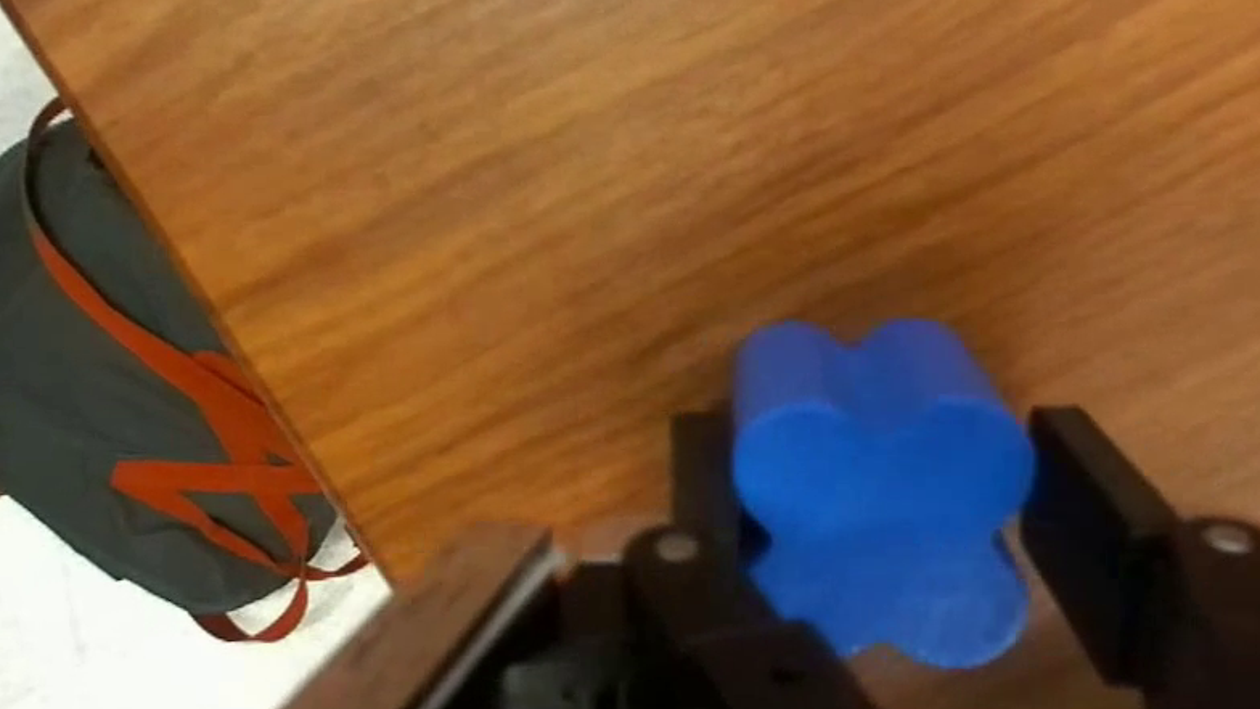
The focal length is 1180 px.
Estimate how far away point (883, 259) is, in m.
0.181
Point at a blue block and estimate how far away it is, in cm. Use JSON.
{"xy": [884, 463], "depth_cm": 14.6}
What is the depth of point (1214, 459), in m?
0.188
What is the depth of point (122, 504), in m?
0.904
